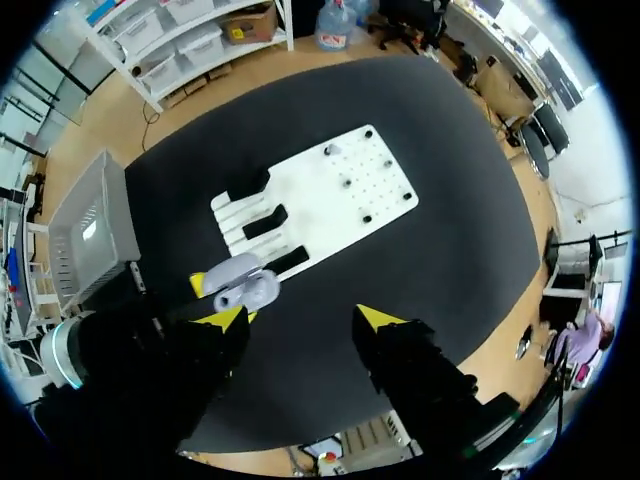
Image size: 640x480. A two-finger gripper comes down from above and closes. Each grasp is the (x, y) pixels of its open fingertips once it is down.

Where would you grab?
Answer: [[261, 212], [274, 238]]

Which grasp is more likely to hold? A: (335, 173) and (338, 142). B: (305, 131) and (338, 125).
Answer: A

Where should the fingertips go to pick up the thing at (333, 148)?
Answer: [[315, 160], [349, 151]]

